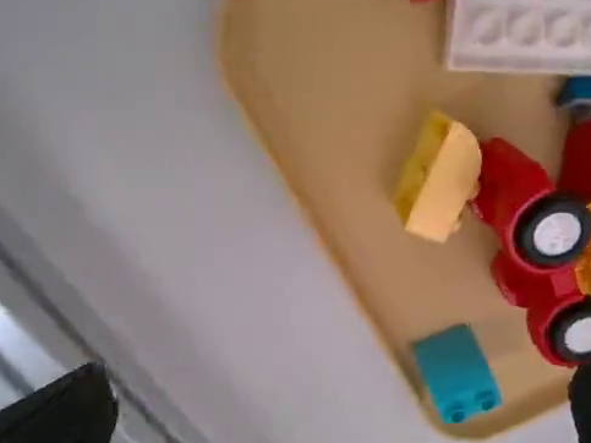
To be level with the studded white block at pixel 564,31, the gripper must still advance 14 centimetres.
The gripper's vertical error to the studded white block at pixel 564,31, expressed in its own frame, is 5 centimetres up.
Measured against the claw, the studded white block at pixel 564,31 lies right.
